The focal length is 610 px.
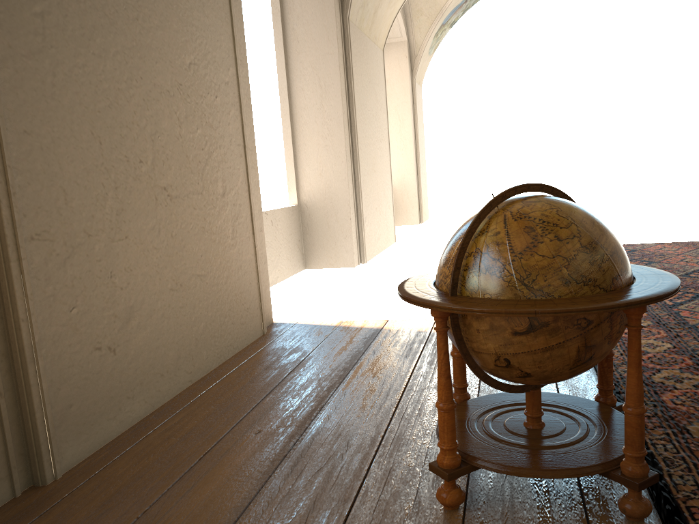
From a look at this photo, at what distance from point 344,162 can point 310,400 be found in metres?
6.51

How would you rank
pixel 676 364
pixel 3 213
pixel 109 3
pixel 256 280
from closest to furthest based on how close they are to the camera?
pixel 3 213 → pixel 109 3 → pixel 676 364 → pixel 256 280

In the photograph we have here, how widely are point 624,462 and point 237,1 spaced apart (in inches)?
218

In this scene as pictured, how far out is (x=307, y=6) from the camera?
9882 millimetres

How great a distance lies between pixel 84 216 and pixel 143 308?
824 millimetres

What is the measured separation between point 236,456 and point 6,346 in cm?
137

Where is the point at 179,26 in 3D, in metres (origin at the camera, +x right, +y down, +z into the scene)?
(-1.36, -1.98, 4.84)

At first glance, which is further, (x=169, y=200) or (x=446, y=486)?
(x=169, y=200)

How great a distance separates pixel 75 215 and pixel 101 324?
0.70 m

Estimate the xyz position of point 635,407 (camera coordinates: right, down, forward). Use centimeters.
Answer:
(118, 55, 249)

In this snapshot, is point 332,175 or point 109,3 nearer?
point 109,3

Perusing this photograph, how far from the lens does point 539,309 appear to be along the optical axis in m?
2.32

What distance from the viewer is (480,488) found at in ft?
9.61

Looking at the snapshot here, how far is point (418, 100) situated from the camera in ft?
59.8

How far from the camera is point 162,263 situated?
4484 mm

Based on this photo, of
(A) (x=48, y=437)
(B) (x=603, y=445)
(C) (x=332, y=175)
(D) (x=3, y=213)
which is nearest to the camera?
(B) (x=603, y=445)

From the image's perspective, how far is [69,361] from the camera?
3.51 metres

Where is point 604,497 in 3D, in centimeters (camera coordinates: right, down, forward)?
(117, 102, 277)

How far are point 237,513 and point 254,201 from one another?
403 centimetres

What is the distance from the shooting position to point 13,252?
3.15 m

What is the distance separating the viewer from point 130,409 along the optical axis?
4.06m

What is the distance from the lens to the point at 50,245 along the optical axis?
340cm

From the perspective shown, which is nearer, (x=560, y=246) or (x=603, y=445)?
(x=560, y=246)
